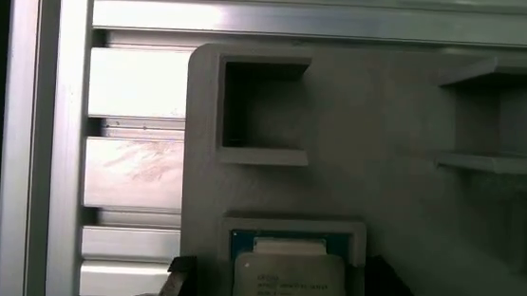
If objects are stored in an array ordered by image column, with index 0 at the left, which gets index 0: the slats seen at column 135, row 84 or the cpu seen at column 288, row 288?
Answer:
the slats
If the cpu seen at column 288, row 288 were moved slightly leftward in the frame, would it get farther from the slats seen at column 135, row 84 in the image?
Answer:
no
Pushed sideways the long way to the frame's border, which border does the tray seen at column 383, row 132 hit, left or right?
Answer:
left
